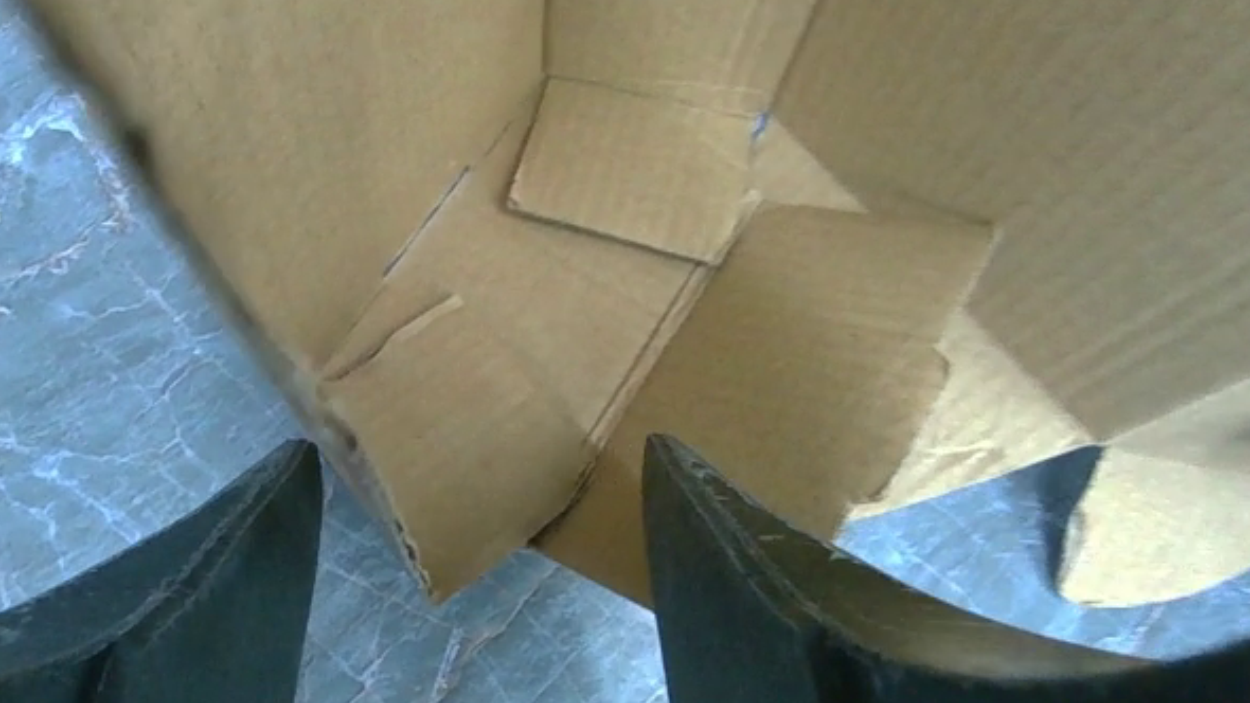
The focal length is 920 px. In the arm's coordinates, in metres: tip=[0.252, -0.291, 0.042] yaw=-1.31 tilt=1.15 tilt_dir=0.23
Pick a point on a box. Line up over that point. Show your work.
Box: at (492, 449)
Spot straight below the gripper: (476, 466)
Error right in the image ≈ 0.003 m
Error up in the image ≈ 0.003 m
Image right, in the arm's axes = (cos(yaw), sin(yaw)) = (cos(-1.31), sin(-1.31)) = (0.258, -0.966)
Image up, in the arm's axes = (-sin(yaw), cos(yaw)) = (0.966, 0.258)
Move = error right · image right + error up · image up = 0.003 · (0.258, -0.966) + 0.003 · (0.966, 0.258) = (0.004, -0.002) m
Goal = tip + move = (0.252, -0.291) + (0.004, -0.002) = (0.256, -0.293) m
Length of the move = √(0.004² + (-0.002)²) = 0.004 m
Lined up before the move (within 0.02 m)? 0.004 < 0.02, so yes
